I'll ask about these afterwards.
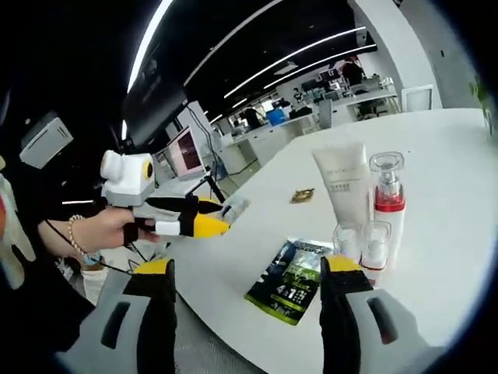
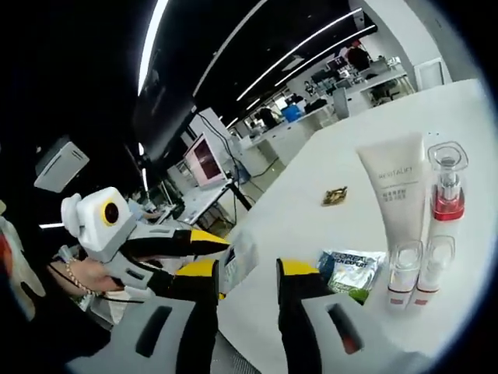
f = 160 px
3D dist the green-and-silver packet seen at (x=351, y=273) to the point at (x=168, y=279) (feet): 0.8
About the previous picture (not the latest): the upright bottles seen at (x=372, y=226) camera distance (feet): 0.4
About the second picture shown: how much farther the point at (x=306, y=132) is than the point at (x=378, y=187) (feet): 7.8
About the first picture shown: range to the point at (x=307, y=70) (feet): 14.0
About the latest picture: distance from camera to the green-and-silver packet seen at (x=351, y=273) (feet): 0.6
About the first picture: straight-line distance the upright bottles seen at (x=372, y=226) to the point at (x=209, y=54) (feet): 11.7
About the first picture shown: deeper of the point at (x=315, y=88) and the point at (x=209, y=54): point at (x=315, y=88)
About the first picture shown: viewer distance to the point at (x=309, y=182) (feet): 1.6
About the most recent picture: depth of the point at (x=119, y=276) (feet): 0.4
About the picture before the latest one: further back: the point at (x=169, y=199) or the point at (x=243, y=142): point at (x=243, y=142)
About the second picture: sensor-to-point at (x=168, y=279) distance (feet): 0.4
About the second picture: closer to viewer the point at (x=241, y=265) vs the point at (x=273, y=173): point at (x=241, y=265)
